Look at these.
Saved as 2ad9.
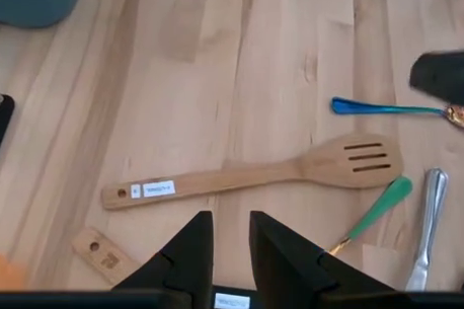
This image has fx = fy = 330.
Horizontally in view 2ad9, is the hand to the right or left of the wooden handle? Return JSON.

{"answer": "right"}

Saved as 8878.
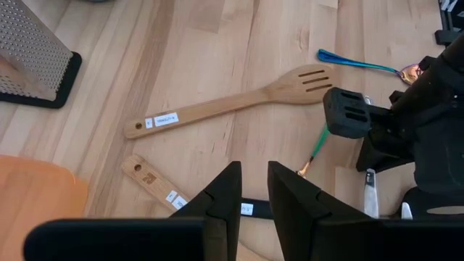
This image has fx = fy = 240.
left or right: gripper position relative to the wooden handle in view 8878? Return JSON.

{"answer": "right"}

